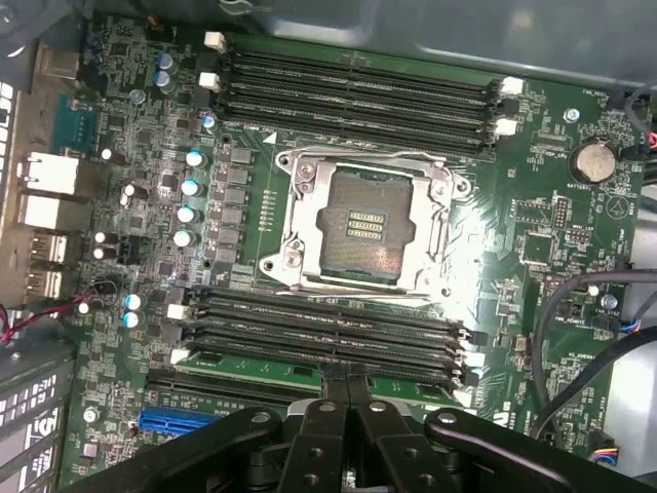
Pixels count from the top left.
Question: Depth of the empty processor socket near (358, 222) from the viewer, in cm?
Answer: Close to 21.1 centimeters.

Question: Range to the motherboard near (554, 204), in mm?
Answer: Its depth is about 214 millimeters.

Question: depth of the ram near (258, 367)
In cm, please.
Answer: It's roughly 20.1 centimeters from the lens.

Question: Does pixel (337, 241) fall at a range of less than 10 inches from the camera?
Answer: Yes.

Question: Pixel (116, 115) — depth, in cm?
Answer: Close to 21.4 centimeters.

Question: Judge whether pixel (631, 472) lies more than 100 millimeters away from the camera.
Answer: Yes.

